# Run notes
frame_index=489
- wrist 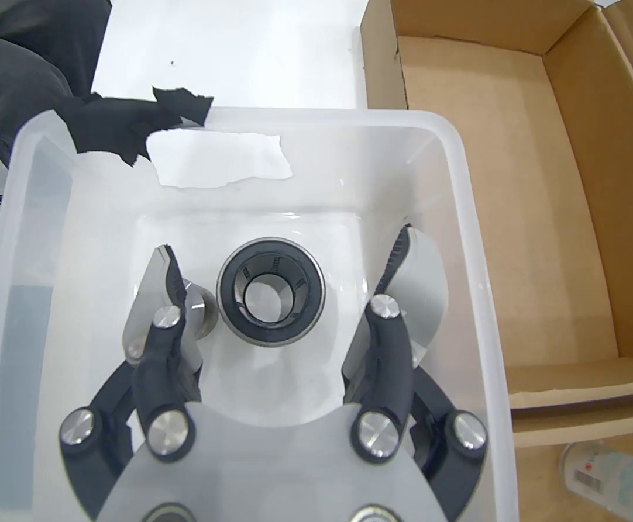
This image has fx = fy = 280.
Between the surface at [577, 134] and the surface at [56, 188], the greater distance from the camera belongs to the surface at [577, 134].
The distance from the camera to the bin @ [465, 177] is 127 millimetres.
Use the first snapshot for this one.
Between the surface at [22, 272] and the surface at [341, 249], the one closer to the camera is the surface at [22, 272].
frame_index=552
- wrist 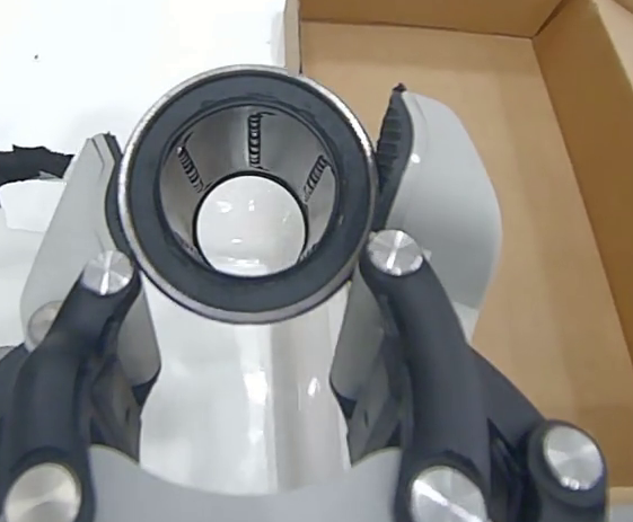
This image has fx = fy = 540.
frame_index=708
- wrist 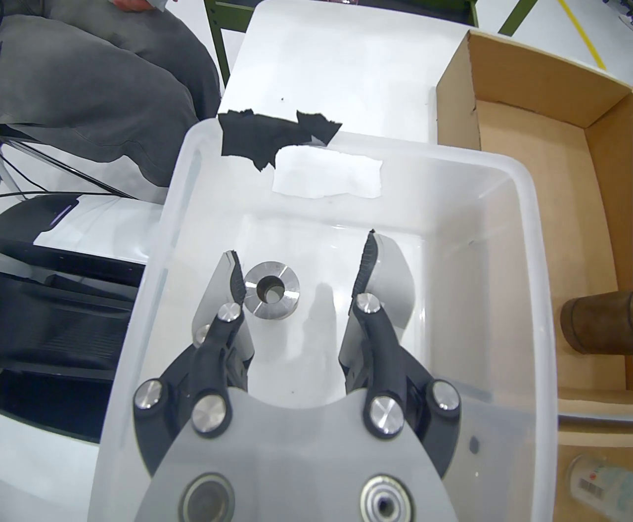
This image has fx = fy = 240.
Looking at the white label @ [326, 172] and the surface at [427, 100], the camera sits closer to the white label @ [326, 172].
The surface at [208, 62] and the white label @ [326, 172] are 530 millimetres apart.
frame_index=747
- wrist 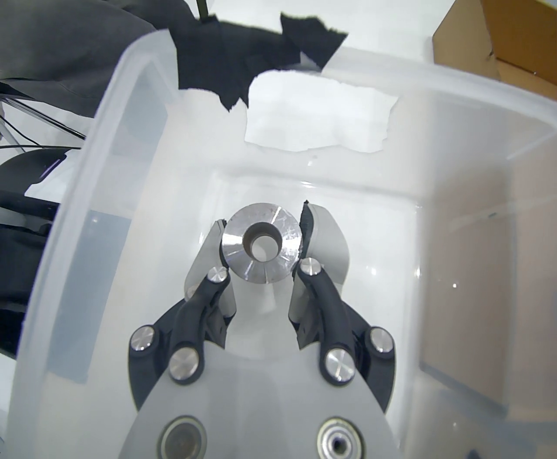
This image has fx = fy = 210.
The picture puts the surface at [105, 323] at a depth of 140 millimetres.
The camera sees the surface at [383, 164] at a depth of 132 millimetres.
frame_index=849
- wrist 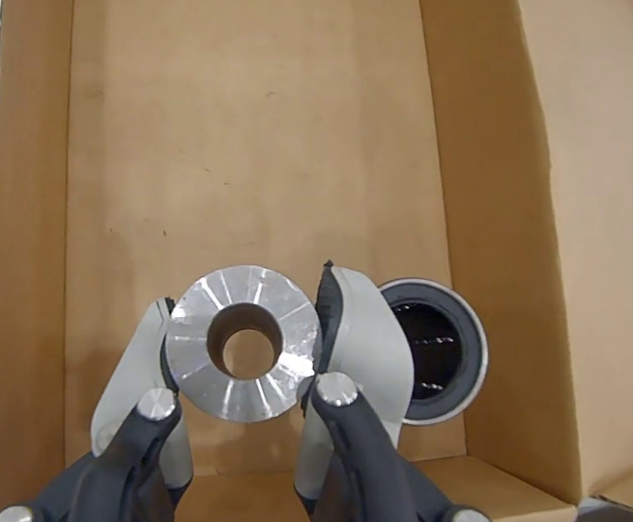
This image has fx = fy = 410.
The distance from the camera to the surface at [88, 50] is 213 millimetres.
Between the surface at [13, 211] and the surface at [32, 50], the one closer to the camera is the surface at [13, 211].
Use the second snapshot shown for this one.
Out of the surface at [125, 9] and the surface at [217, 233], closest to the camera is the surface at [217, 233].
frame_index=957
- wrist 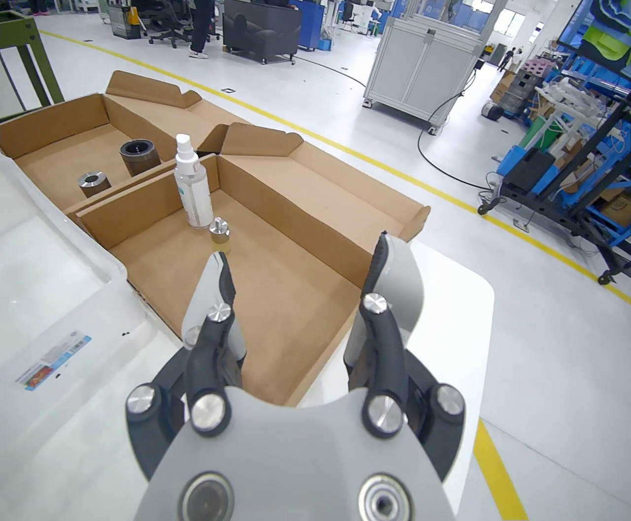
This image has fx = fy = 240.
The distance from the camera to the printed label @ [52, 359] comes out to 186 millimetres.
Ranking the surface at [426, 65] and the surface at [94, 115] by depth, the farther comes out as the surface at [426, 65].
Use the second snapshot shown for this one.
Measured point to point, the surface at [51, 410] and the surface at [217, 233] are 246 millimetres apart.
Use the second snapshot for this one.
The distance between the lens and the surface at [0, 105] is 324 millimetres.
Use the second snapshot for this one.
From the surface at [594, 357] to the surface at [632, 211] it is 92 millimetres.
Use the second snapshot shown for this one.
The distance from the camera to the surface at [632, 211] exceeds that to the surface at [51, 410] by 274 millimetres.
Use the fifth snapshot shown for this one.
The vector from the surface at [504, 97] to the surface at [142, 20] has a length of 194 millimetres.
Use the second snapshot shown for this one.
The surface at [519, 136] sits 389 millimetres from the camera.
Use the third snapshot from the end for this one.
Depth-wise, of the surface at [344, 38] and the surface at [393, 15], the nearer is the surface at [344, 38].
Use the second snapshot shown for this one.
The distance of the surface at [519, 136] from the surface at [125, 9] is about 307 millimetres.
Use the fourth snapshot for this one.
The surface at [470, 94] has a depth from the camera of 75 millimetres.
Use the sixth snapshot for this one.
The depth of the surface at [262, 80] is 2697 millimetres.
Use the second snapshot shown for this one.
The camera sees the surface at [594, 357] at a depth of 348 millimetres.
